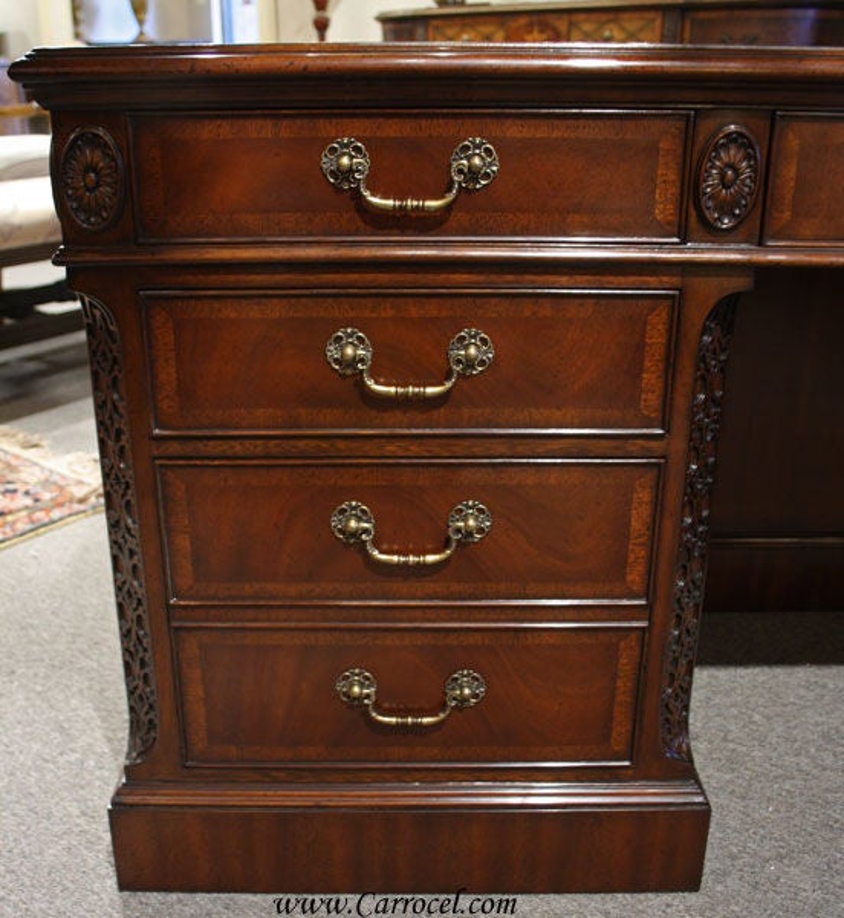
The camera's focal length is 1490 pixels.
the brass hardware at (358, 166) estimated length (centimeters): 13.3
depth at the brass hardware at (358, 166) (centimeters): 113.7
